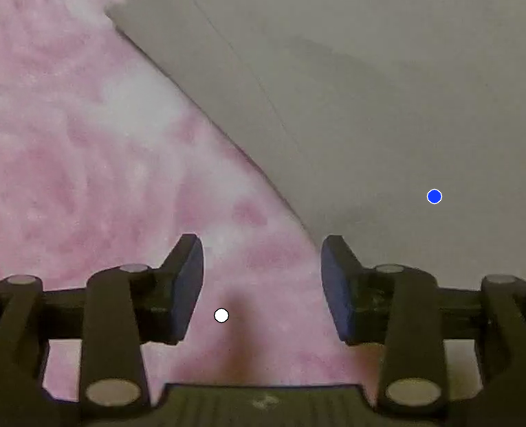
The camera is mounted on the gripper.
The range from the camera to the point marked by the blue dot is 23.9 cm.
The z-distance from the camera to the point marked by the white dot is 23.3 cm.
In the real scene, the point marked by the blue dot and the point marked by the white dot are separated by 11.4 cm, point to point.
